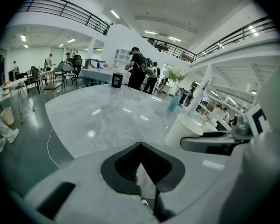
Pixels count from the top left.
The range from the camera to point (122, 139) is 183 mm.
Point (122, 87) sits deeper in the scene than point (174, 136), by 479 mm.
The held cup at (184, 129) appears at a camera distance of 122 mm.
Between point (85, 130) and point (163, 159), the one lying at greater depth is point (85, 130).
